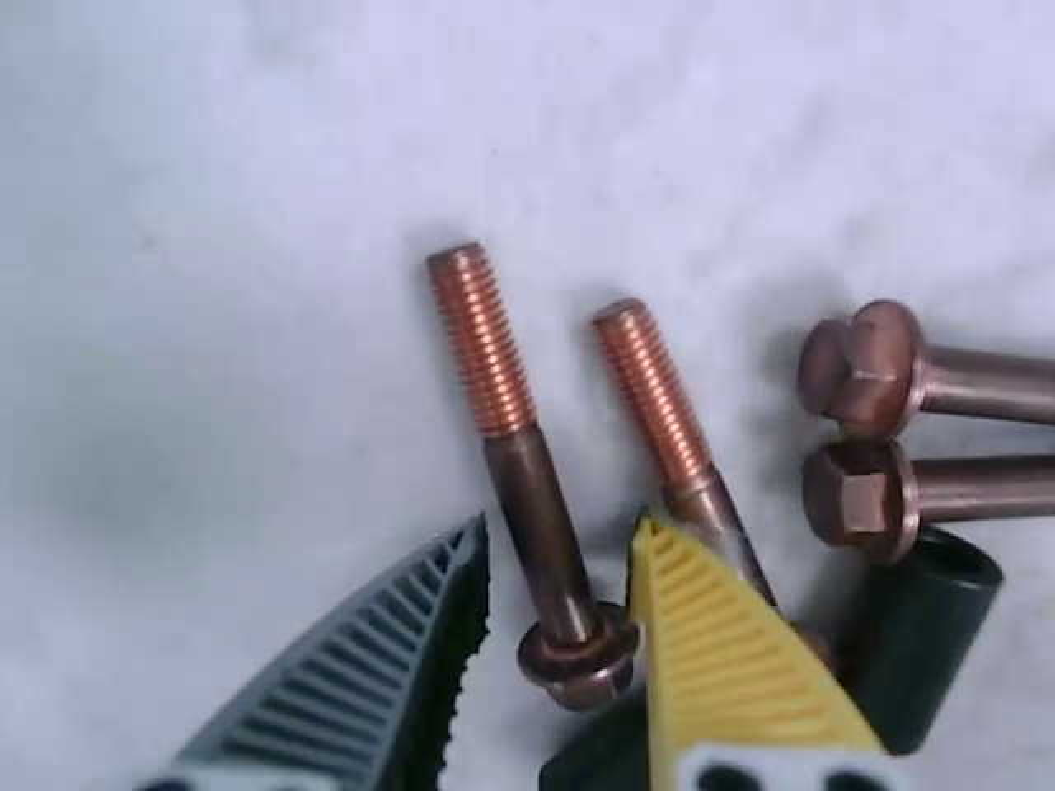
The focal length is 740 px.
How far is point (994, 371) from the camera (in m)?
0.117
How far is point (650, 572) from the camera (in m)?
0.110
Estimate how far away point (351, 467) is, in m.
0.136
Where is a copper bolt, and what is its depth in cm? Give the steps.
Pixel: (513, 447)
Endpoints: (427, 271), (601, 704)
Apparent size = √((601 - 427)² + (704 - 271)²) = 467 px
Physical size ≈ 7.9 cm
Depth = focal length · physical size / apparent size = 740 · 7.9 / 467 = 12.5 cm
